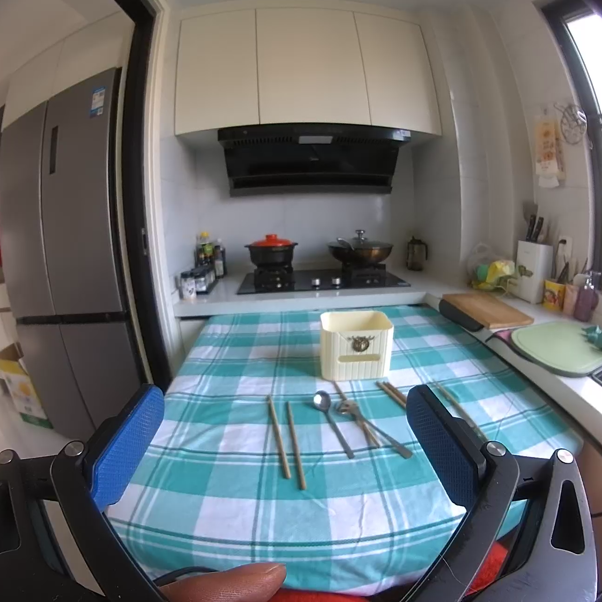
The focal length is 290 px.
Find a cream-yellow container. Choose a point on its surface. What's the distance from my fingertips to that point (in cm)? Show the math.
Where the fingertips would meet: at (283, 379), depth: about 13.1 cm
Cream-yellow container: at (355, 340), depth: about 60.2 cm
Ahead = object depth - fingertip depth = 60.2 - 13.1 = 47.1 cm
Right of the fingertips: about 15.2 cm
Down from the fingertips: about 4.1 cm
Total distance = sqrt(ahead^2 + right^2 + down^2) = sqrt(47.1^2 + 15.2^2 + 4.1^2) = 49.7 cm
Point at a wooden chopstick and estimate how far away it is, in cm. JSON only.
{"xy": [295, 445], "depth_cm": 45.1}
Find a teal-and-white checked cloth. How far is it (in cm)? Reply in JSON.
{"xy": [207, 497], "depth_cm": 33.7}
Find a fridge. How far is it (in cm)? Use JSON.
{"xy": [59, 241], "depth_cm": 92.3}
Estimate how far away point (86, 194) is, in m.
0.874
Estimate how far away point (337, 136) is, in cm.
113.0
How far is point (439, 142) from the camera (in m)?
1.112
